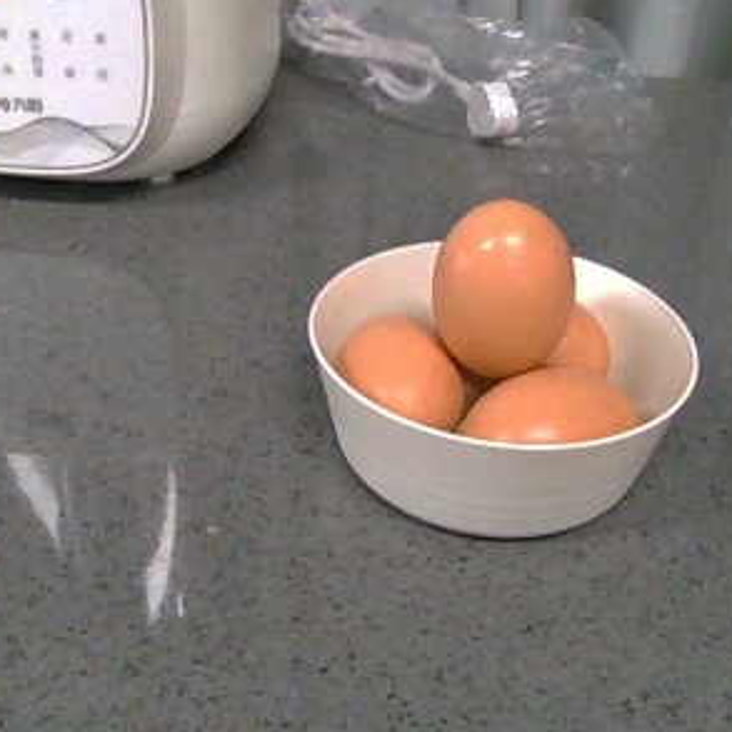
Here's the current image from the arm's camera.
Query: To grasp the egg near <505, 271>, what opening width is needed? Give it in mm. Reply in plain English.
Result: My estimate is 41 millimetres.
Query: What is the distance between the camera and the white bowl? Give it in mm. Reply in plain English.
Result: That's 274 millimetres.
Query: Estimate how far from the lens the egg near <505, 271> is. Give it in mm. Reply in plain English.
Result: Around 289 millimetres.
